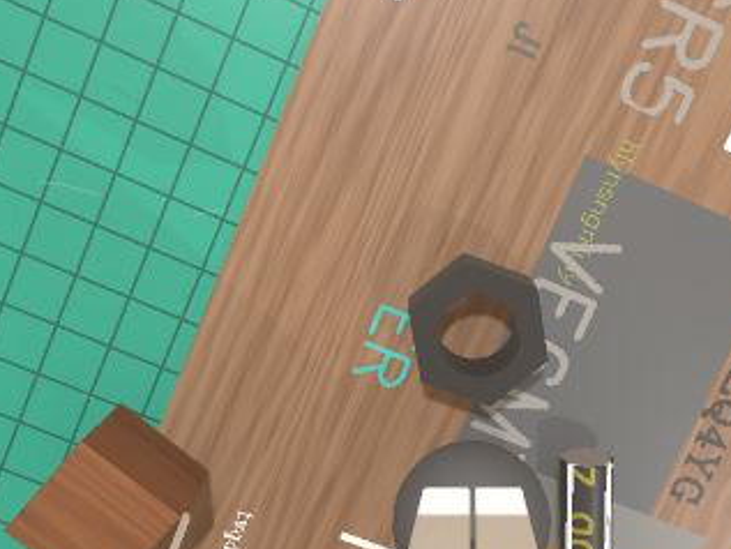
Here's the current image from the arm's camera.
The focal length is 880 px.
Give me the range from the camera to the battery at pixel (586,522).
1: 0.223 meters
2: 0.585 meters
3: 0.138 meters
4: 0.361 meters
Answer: 1
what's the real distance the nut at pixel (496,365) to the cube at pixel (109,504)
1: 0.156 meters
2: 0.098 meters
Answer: 2
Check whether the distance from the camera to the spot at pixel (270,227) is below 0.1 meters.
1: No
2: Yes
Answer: 1
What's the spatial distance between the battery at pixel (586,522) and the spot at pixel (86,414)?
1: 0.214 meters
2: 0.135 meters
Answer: 2
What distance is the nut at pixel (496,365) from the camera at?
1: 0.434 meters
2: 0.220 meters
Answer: 2
